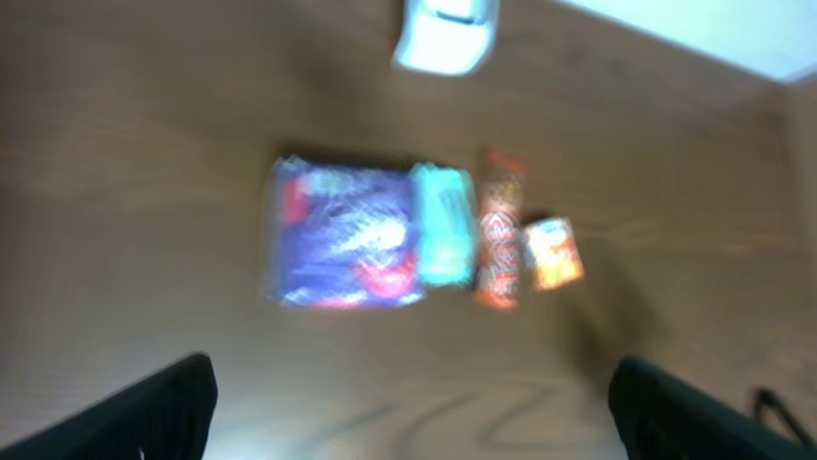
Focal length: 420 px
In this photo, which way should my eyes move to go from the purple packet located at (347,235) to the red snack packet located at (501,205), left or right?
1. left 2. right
2. right

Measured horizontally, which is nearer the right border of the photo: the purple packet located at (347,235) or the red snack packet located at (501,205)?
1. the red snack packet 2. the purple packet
1. the red snack packet

